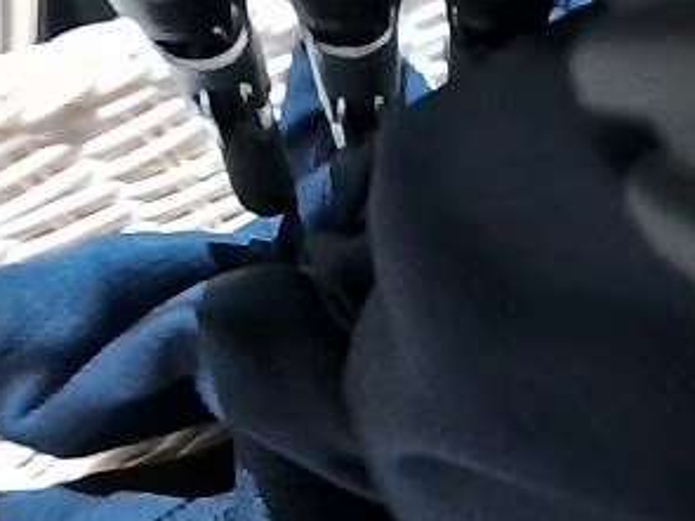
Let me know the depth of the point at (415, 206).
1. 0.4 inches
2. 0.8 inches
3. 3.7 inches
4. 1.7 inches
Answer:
3
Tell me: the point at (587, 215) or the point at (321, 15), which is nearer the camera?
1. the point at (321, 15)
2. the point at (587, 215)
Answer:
2
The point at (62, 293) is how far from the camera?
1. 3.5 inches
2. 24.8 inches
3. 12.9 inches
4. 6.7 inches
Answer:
4
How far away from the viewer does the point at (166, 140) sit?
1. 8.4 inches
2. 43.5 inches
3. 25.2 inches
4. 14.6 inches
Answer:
1
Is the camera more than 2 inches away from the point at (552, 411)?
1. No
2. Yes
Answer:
2
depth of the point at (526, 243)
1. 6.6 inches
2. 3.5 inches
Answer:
2
